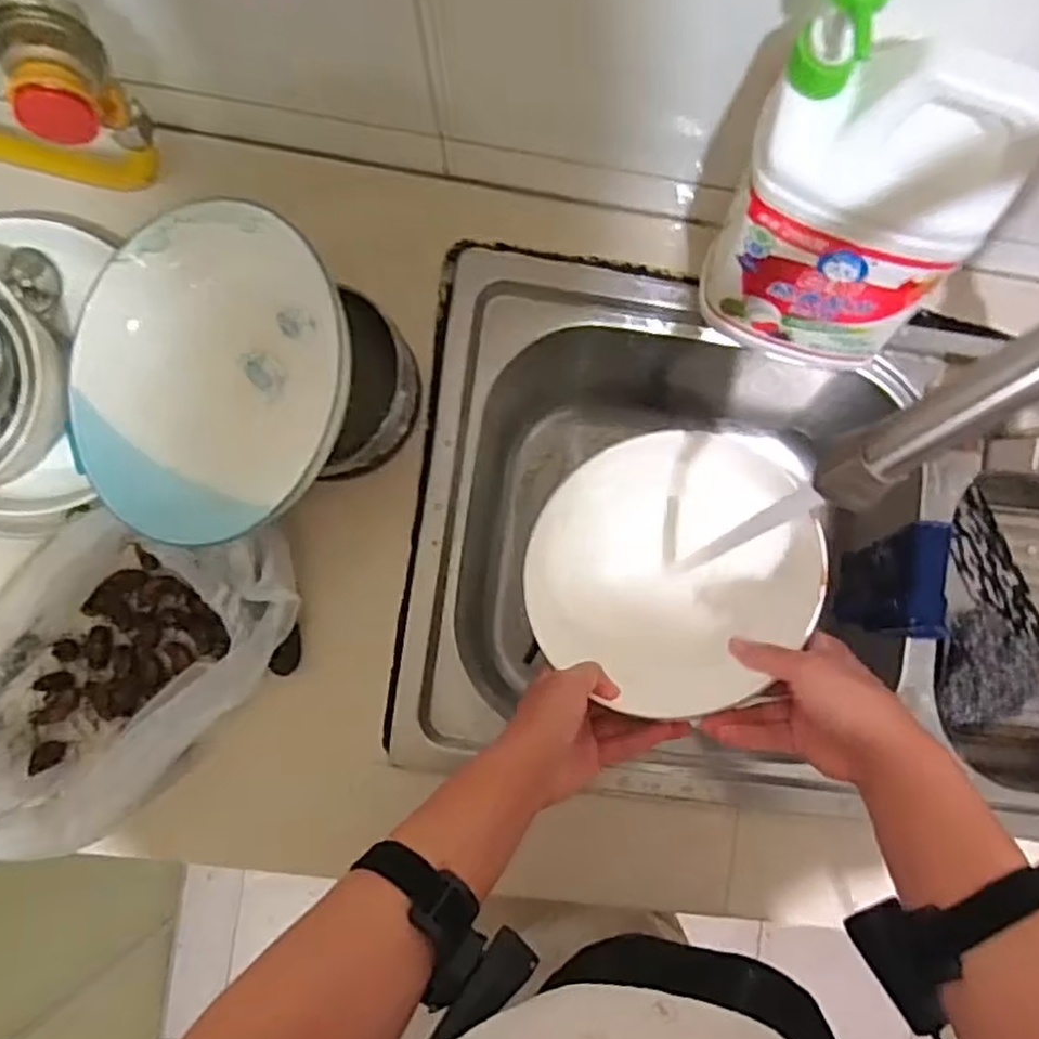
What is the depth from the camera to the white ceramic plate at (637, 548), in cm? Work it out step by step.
Edge pixels: (522, 575), (827, 575)
Physical size across the view ≈ 22.8 cm
Size in the image = 827 - 522 = 305 px
Focal length ≈ 770 px
Depth = focal length * physical size / size in the image = 770 * 22.8 / 305 = 57.6 cm
